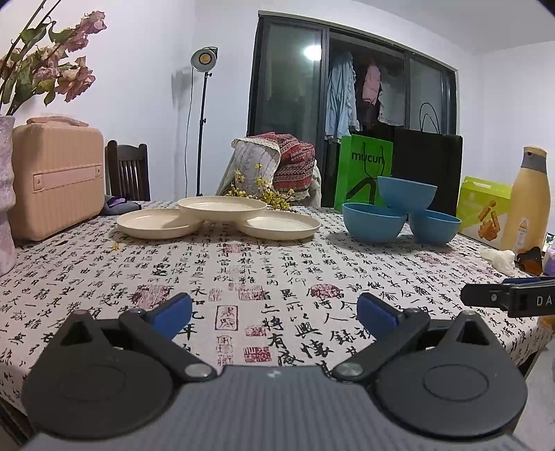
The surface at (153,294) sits 273 millimeters from the camera.
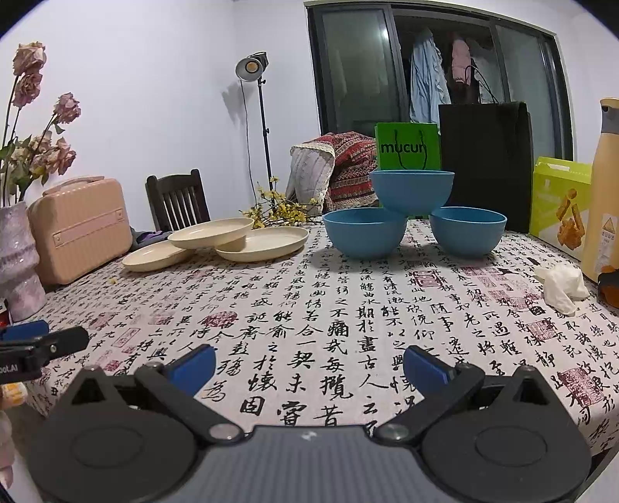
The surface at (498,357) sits 216 millimeters from the camera.
